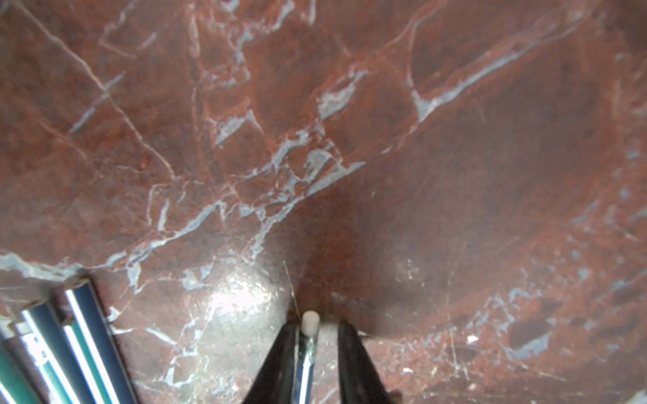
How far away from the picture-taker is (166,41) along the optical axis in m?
0.069

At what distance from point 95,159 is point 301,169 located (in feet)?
0.239

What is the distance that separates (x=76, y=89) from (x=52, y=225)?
5.0 centimetres

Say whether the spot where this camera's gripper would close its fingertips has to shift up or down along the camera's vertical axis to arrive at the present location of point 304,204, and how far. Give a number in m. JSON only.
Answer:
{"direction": "up", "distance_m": 0.050}

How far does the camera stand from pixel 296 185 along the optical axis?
0.080 m

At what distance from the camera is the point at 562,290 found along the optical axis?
0.288 feet

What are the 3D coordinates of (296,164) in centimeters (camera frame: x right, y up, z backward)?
(-0.7, 1.2, -7.8)

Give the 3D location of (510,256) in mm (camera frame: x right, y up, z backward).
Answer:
(72, -18, -85)

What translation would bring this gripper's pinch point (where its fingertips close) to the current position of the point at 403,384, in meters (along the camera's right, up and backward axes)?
(0.039, -0.026, -0.008)

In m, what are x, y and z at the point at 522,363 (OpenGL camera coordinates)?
(0.089, -0.065, -0.098)

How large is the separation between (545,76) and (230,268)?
0.122m

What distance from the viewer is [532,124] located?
0.238 feet

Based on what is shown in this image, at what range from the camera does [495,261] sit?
8.5 centimetres

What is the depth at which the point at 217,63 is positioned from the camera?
0.071 m

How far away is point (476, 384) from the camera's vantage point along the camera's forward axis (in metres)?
0.101

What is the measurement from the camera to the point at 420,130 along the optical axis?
0.074m

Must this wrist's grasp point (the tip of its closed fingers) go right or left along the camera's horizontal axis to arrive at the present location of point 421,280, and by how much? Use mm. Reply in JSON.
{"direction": "right", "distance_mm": 40}

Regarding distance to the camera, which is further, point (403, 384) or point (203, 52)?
point (403, 384)

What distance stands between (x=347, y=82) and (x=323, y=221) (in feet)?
0.144

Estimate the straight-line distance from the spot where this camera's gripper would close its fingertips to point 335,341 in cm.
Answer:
0.9

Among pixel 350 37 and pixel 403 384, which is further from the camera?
pixel 403 384

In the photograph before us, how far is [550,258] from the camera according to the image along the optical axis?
0.084m

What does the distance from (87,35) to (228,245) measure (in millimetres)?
75
